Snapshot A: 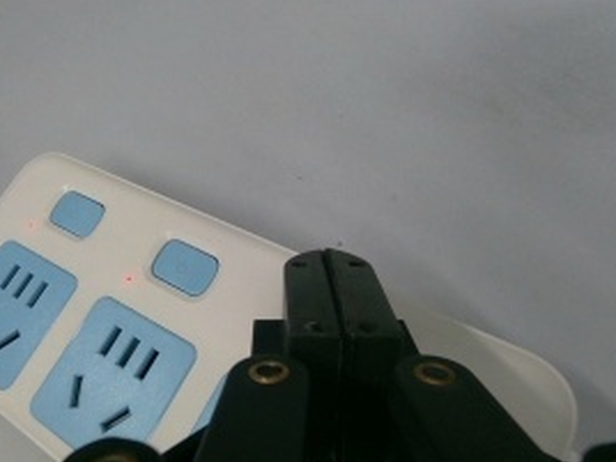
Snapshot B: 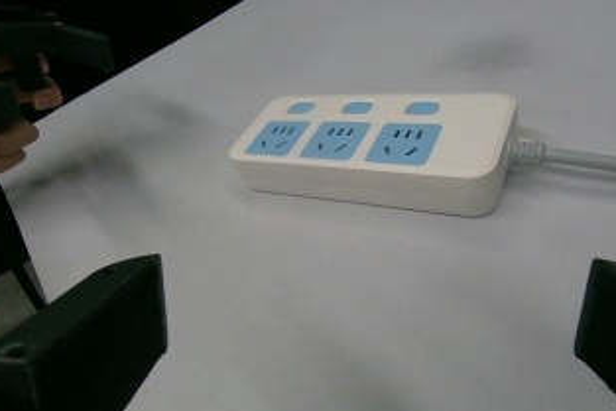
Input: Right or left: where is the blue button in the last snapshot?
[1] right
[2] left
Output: 1
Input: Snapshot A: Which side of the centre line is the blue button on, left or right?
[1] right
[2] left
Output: 2
